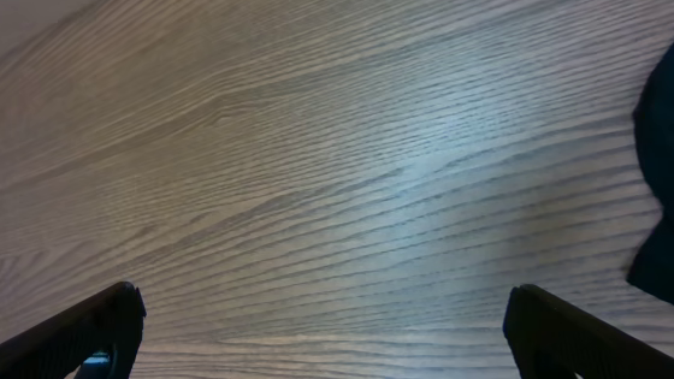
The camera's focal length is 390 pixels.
From the end effector fingertips to the black garment at (670, 271) it is 25 centimeters.
